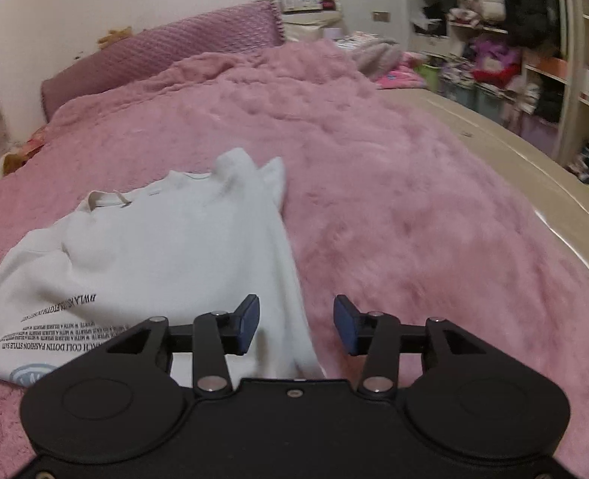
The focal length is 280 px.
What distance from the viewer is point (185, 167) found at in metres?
0.434

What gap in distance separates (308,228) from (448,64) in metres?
2.272

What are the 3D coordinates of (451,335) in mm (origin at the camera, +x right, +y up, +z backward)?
(52, -32, -79)

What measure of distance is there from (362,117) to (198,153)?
31.5cm

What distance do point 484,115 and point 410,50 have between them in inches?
42.62

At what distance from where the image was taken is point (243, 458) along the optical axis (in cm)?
3.7

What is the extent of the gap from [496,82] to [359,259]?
6.096 feet

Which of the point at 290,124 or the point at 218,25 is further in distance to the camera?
the point at 218,25

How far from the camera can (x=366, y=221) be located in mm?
234

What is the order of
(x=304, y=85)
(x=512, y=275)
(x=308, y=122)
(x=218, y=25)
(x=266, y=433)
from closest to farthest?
(x=266, y=433) < (x=512, y=275) < (x=308, y=122) < (x=304, y=85) < (x=218, y=25)

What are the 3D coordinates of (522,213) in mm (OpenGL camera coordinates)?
(242, 27, -224)

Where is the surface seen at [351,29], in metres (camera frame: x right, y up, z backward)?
(0.477, 1.763, -1.851)

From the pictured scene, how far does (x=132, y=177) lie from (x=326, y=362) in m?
0.475

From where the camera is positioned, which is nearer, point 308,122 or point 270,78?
point 308,122

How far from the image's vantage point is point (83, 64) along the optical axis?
1398 mm

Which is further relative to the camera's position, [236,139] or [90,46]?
[90,46]

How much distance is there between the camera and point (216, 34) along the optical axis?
154.3cm

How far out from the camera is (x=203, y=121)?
62.0 cm

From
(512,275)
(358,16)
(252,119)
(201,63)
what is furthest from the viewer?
(358,16)

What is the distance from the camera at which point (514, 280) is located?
14.8 cm

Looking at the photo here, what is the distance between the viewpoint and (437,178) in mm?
269

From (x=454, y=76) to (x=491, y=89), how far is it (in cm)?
41.2

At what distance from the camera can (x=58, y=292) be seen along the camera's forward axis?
7.02 inches
